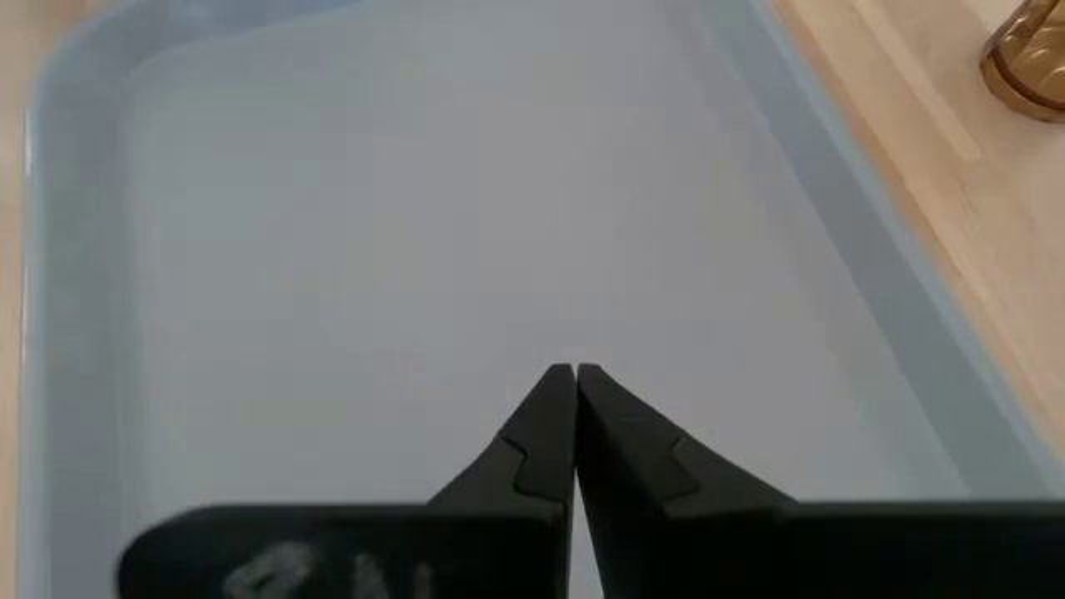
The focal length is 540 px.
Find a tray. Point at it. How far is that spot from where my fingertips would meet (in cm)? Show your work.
Where the fingertips would meet: pixel (584, 392), depth ≈ 10.9 cm
Tray: pixel (386, 200), depth ≈ 24.8 cm
Ahead = object depth - fingertip depth = 24.8 - 10.9 = 13.9 cm
Right of the fingertips ≈ -7.8 cm
Down from the fingertips ≈ -6.5 cm
Distance = √(ahead² + right² + down²) = √(13.9² + (-7.8)² + (-6.5)²) = 17.2 cm
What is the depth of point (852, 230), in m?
0.235
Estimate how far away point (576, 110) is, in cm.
26.5
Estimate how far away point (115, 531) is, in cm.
19.5
